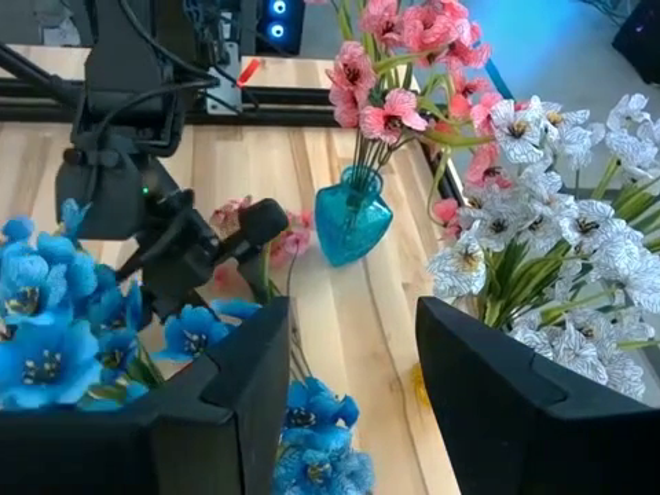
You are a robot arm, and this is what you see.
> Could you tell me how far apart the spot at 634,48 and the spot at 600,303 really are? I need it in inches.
Around 130.3 in
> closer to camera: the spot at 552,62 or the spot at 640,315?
The spot at 640,315
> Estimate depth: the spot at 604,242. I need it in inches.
Around 8.5 in
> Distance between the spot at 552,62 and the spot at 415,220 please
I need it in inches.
Around 102.1 in
